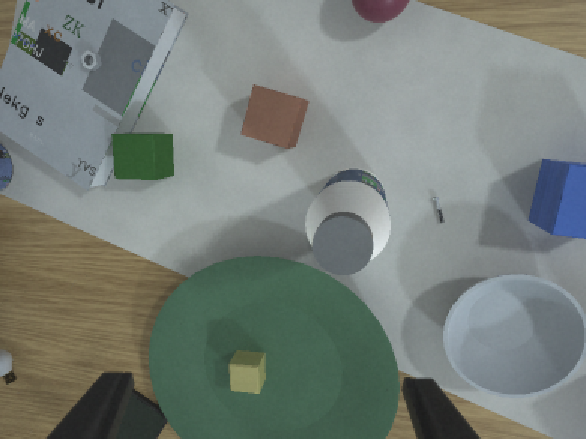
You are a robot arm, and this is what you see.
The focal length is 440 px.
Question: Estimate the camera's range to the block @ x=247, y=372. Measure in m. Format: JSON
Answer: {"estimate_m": 0.383}

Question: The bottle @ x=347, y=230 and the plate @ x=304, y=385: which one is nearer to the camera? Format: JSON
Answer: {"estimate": "bottle"}

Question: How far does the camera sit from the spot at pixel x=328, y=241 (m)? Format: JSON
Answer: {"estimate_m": 0.219}

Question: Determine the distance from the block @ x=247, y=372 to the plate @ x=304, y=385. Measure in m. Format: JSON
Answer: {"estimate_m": 0.059}

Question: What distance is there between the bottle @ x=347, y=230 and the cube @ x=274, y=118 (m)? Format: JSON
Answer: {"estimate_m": 0.144}

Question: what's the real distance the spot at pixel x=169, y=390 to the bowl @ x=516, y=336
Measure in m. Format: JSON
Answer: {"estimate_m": 0.314}

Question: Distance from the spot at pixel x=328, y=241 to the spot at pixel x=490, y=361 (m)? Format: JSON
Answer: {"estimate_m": 0.231}

